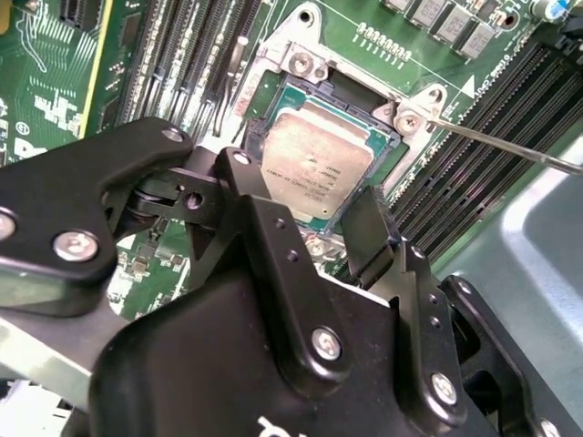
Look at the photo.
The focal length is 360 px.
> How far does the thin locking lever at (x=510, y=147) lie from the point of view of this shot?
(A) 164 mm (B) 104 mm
(B) 104 mm
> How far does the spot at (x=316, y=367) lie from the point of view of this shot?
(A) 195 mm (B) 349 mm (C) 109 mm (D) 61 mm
(D) 61 mm
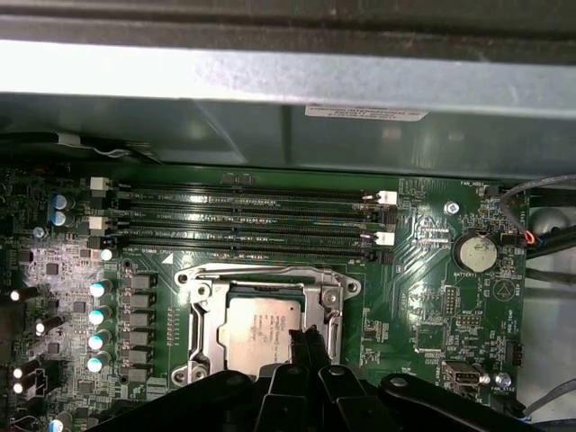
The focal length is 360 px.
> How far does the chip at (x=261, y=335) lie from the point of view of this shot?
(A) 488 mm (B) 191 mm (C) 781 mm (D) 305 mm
(B) 191 mm
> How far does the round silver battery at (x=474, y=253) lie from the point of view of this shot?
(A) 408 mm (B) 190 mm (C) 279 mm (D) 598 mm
(B) 190 mm
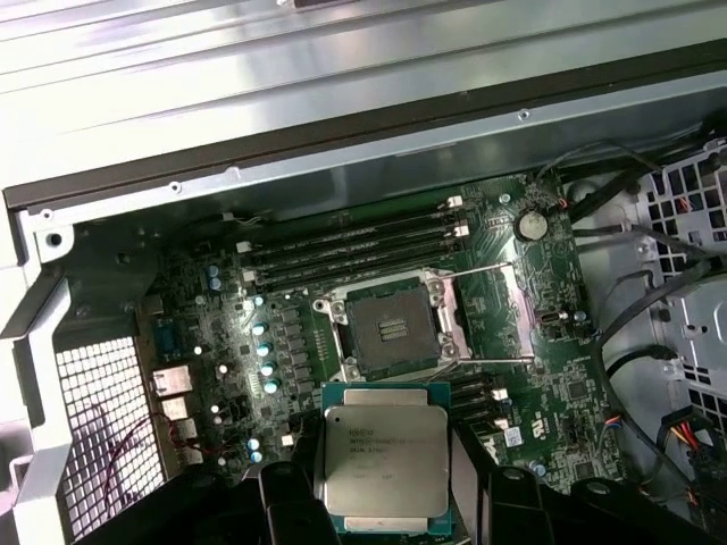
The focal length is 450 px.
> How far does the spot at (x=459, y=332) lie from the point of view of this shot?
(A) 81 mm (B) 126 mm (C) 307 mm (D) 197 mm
(C) 307 mm
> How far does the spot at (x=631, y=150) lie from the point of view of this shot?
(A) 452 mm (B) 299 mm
(B) 299 mm
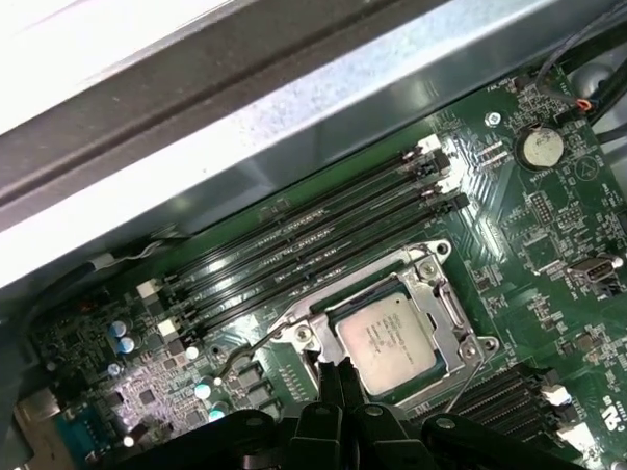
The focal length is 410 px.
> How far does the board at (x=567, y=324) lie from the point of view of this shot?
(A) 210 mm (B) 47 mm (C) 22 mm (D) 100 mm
(A) 210 mm
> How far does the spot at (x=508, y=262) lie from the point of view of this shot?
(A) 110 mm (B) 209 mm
(B) 209 mm
